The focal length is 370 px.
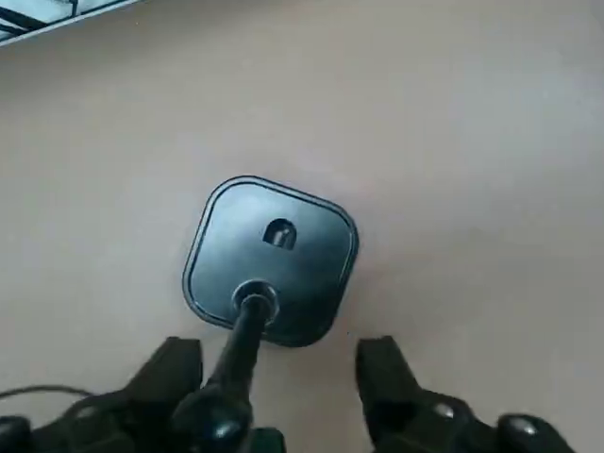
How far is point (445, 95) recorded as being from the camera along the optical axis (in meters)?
0.313

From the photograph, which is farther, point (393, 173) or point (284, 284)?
point (393, 173)

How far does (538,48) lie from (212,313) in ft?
1.179

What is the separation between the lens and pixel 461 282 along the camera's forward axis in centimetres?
31.3

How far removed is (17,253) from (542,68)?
47.1 centimetres

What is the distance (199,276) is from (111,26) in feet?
0.718

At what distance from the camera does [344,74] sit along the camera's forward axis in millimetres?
309

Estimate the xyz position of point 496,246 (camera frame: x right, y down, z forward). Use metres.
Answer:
(0.166, 0.014, 0.315)

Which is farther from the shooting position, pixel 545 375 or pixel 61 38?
pixel 545 375

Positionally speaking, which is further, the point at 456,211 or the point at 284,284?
the point at 456,211

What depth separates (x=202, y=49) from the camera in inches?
11.91

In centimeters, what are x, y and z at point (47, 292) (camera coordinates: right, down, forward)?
(-20.9, 5.0, 29.4)

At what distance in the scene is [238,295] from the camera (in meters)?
0.284

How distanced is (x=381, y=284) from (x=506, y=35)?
0.244 meters

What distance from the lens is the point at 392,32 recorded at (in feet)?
1.021

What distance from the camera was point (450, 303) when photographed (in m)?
0.312

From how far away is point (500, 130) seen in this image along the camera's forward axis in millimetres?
316

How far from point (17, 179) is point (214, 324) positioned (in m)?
0.199

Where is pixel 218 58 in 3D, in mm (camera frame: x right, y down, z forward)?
(-72, -143, 303)

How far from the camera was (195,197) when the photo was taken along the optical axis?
0.301 metres

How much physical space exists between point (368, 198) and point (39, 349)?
297 millimetres
